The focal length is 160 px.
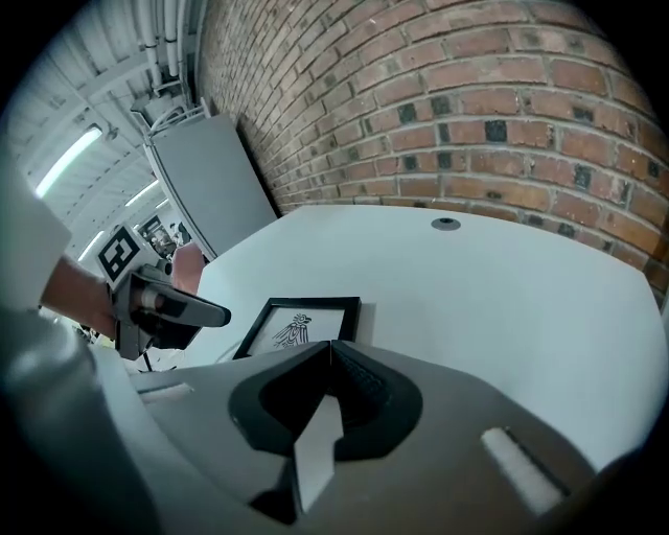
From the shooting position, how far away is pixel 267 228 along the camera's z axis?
71.4 centimetres

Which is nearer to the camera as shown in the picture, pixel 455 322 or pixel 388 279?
pixel 455 322

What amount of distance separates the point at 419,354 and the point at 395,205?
41.8 cm

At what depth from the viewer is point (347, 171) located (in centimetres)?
48.6

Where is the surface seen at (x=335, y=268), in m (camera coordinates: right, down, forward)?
(0.004, 0.003, 0.284)

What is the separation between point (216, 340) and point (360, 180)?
22.23 inches

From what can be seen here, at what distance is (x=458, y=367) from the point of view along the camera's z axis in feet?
0.34

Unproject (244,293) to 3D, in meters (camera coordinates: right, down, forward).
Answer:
(-0.200, 0.061, 0.325)

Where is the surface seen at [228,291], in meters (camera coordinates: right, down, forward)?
(-0.269, 0.064, 0.361)

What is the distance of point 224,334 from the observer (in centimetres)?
24.0

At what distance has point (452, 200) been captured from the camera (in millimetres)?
303

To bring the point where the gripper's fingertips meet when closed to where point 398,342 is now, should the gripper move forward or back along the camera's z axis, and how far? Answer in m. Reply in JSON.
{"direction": "forward", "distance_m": 0.041}

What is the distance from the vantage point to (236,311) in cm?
28.0

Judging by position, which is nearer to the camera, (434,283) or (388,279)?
(434,283)

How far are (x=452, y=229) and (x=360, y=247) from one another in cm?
18.4

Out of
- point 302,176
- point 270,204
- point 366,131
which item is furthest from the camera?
point 270,204

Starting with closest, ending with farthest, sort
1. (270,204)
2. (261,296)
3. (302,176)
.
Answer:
1. (261,296)
2. (302,176)
3. (270,204)

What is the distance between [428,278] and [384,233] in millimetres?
155

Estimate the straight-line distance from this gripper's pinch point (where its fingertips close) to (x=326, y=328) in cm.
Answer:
7.7

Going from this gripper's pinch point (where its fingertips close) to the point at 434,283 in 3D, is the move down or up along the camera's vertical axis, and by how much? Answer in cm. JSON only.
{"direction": "up", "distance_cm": 3.0}

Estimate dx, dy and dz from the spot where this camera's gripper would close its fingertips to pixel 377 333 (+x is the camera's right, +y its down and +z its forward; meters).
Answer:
(0.057, 0.022, 0.057)

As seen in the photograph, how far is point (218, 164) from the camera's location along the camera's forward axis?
74.2cm

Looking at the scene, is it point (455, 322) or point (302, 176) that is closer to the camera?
point (455, 322)

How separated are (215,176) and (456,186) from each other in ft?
3.80

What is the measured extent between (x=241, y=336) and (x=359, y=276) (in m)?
0.21

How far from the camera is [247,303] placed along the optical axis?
290 millimetres

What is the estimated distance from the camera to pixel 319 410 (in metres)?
0.12
